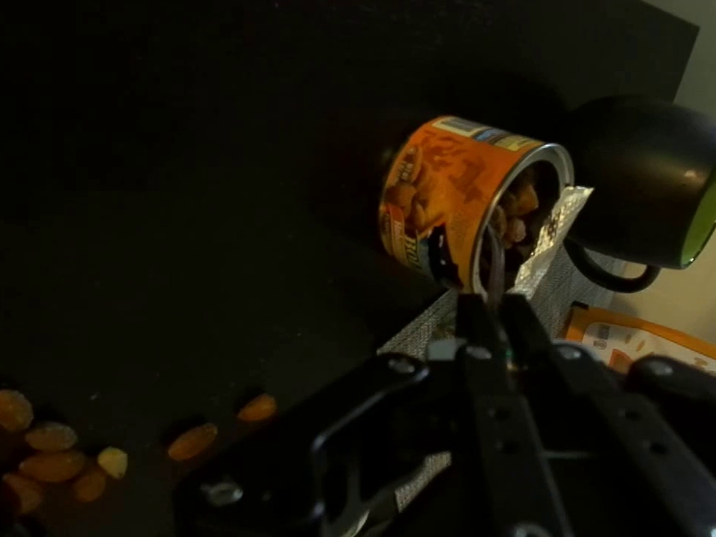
(1) the depth at the black table at <171, 224> (millimeters)? Answer in a sentence.
Solution: The picture puts the black table at <171, 224> at a depth of 200 millimetres.
(2) what depth is the spot at <547, 84> at
Give it in millimeters. Answer in a sentence.
Solution: The spot at <547, 84> lies at roughly 342 millimetres from the camera.
(3) the depth at the open can at <446, 194> (millimeters)? Answer in a sentence.
Solution: The open can at <446, 194> is at a depth of 230 millimetres.
(4) How far does the camera sit from the dark mug at <643, 178> (millimeters)? Answer in a sentence.
Solution: Measured from the camera, the dark mug at <643, 178> is 310 millimetres away.
(5) Pick the nearer of the spot at <468, 299> and the spot at <177, 315>. Answer in a sentence.
Solution: Measured from the camera, the closer of the spot at <468, 299> and the spot at <177, 315> is the spot at <468, 299>.
(6) Please verify whether the lens is less than 100 millimetres from the spot at <211, 397>. (Y/N)
Solution: N
(7) How far does the camera sit from the spot at <591, 168> (millimeters)? Answer in a sentence.
Solution: From the lens, the spot at <591, 168> is about 332 millimetres away.
